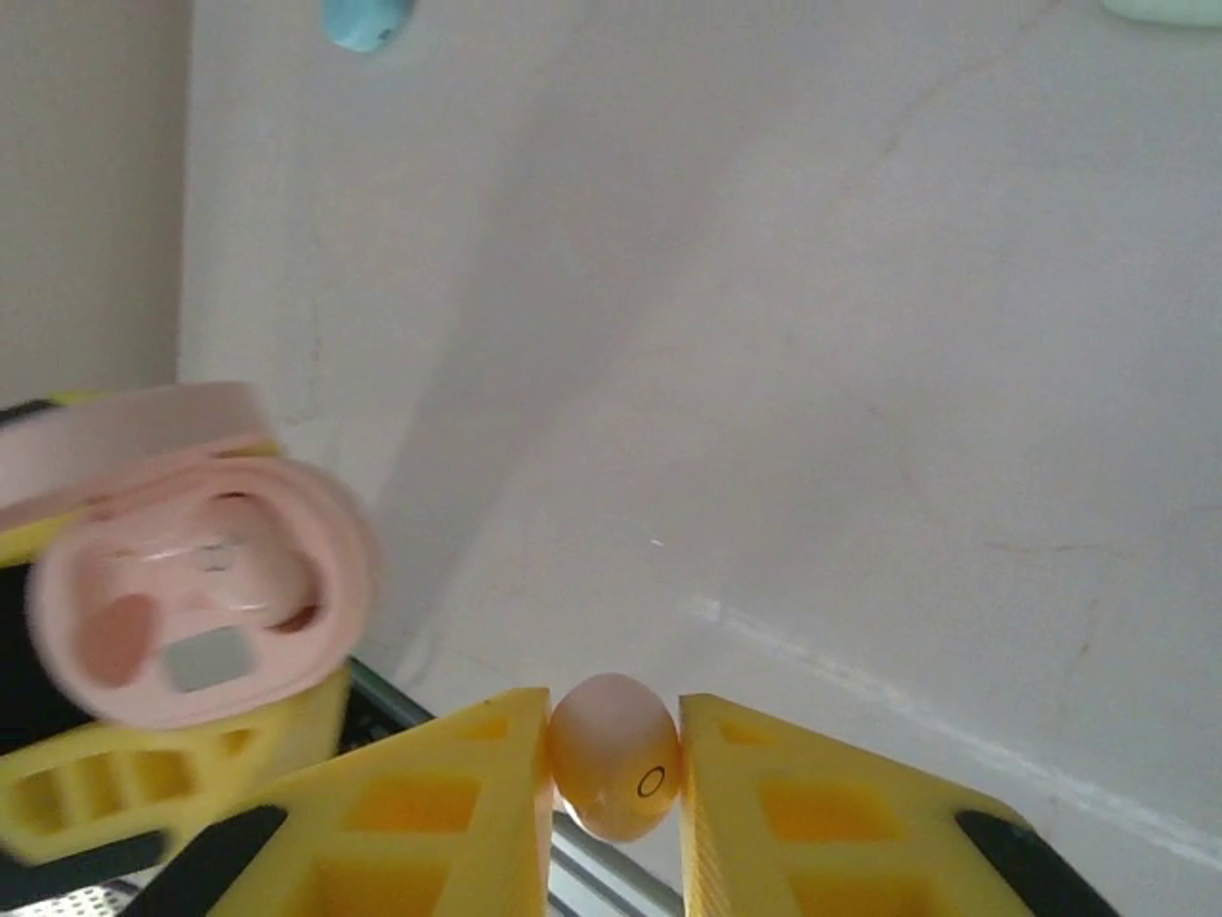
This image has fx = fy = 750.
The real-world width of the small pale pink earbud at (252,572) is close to 1.5cm.
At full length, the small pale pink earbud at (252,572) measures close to 2.1cm.
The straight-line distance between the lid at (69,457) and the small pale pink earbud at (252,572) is 3.2cm.
